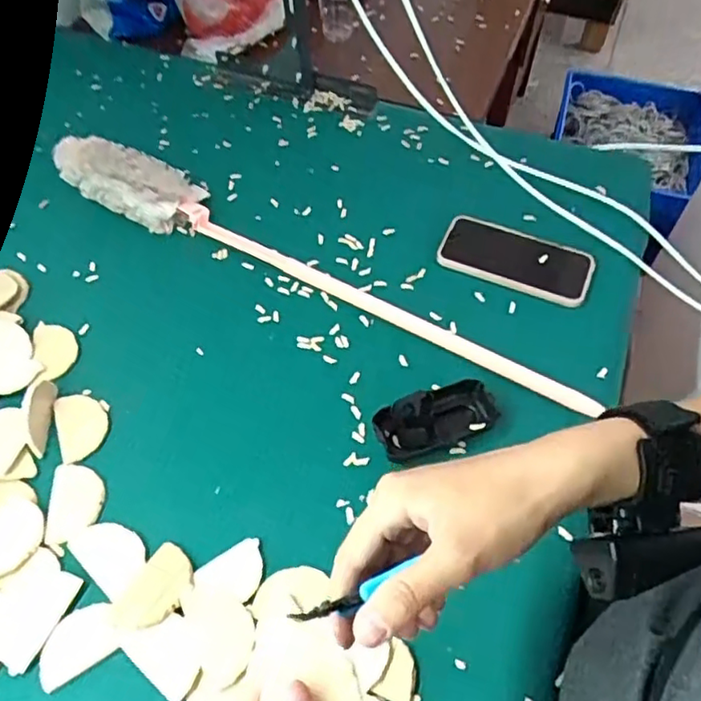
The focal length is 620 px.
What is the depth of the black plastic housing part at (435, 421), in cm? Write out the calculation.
Opposite edges: (380, 442), (491, 396)
Actual size parallel to the image plane ≈ 10.8 cm
Apparent size = √((491 - 380)² + (442 - 396)²) = 120 px
Distance from the camera = focal length · actual size / apparent size = 620 · 10.8 / 120 = 55.8 cm
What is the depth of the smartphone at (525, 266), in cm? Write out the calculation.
Opposite edges: (443, 237), (590, 284)
Actual size parallel to the image plane ≈ 17.0 cm
Apparent size = √((590 - 443)² + (284 - 237)²) = 154 px
Distance from the camera = focal length · actual size / apparent size = 620 · 17.0 / 154 = 68.4 cm
